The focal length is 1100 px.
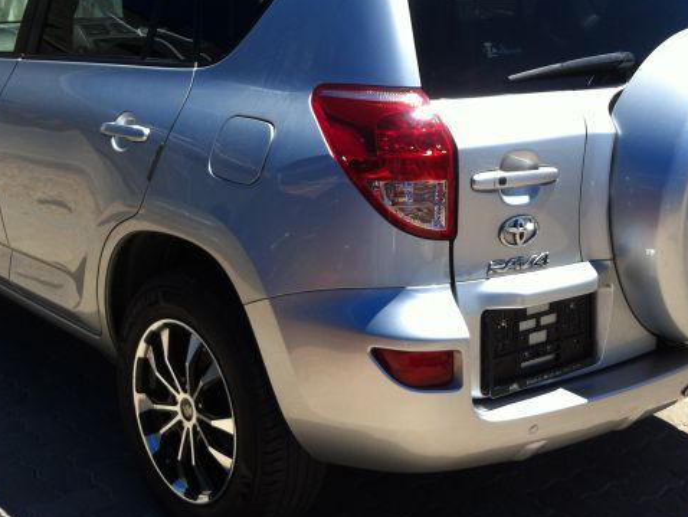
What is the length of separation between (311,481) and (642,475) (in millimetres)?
1316

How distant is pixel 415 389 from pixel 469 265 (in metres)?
0.33

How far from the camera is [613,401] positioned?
2.88 m

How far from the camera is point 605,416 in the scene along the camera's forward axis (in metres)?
2.89

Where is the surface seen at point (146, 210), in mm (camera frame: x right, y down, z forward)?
(-563, -135, 3122)

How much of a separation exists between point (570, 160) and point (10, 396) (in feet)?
8.34

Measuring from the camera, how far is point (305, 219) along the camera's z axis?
106 inches

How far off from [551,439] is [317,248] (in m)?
0.79

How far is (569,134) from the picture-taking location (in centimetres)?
281

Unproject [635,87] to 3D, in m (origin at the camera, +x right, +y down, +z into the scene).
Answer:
(0.77, -0.46, 2.92)

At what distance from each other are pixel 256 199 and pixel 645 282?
1039mm

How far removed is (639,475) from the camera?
3.75 meters

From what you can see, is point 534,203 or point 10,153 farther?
point 10,153

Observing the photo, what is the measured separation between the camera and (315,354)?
2715 mm

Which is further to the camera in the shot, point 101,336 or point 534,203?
point 101,336

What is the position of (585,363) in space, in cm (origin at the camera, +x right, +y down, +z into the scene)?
(64, 28, 293)

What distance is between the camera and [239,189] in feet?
9.29

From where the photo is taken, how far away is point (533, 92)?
2.85 meters

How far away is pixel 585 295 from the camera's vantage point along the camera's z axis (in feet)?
9.49

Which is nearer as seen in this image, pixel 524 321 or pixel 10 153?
pixel 524 321

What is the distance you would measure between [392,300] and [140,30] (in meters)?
1.33
